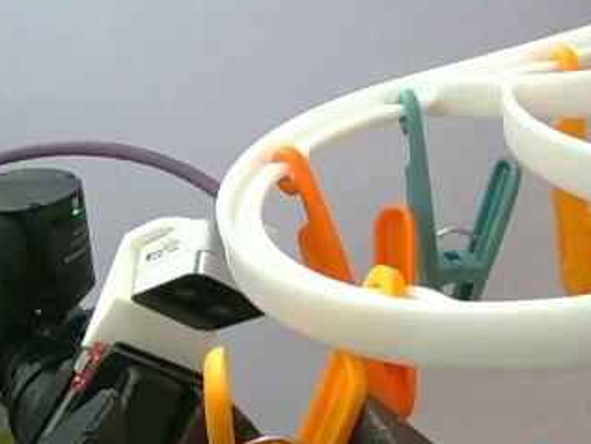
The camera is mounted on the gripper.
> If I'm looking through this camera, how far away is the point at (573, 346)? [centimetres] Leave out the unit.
11.3
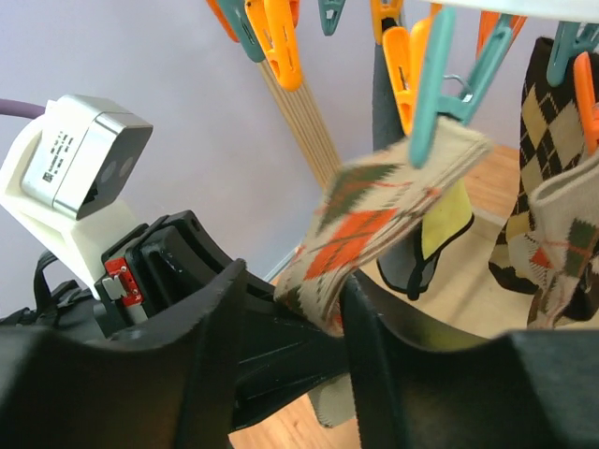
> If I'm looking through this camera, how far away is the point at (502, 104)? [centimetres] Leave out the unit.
63.7
